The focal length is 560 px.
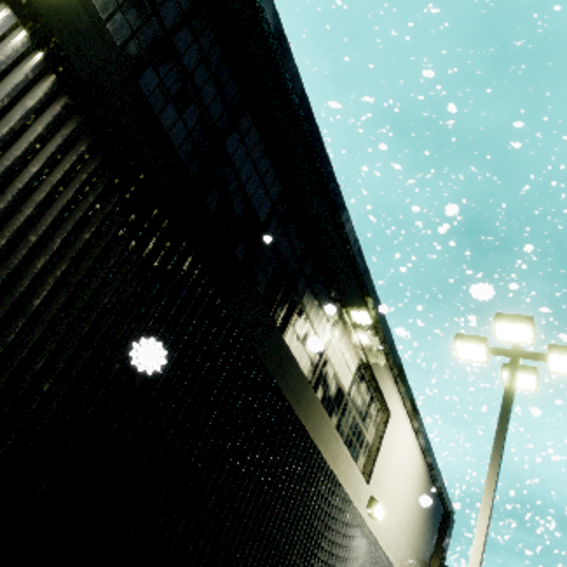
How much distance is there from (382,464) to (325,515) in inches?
98.4

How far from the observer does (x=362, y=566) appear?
10.2 metres

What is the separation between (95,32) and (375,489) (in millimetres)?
9168

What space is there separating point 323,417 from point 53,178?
5.67m

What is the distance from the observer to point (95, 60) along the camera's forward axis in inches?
165

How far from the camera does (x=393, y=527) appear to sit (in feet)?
38.3

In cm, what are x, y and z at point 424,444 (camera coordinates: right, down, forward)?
(307, 358, 1282)

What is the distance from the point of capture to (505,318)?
38.2 feet

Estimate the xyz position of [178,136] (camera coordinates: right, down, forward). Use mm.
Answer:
(-1026, -1412, 5323)

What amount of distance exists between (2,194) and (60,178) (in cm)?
50

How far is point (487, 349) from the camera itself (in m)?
12.6

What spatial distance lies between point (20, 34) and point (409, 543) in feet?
41.5

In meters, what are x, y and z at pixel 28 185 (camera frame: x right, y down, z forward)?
(-1.80, -0.68, 3.75)

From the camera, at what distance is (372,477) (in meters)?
10.4

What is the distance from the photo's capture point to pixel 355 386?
31.9 ft

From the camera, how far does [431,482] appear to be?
1410cm

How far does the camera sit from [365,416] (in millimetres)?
10257
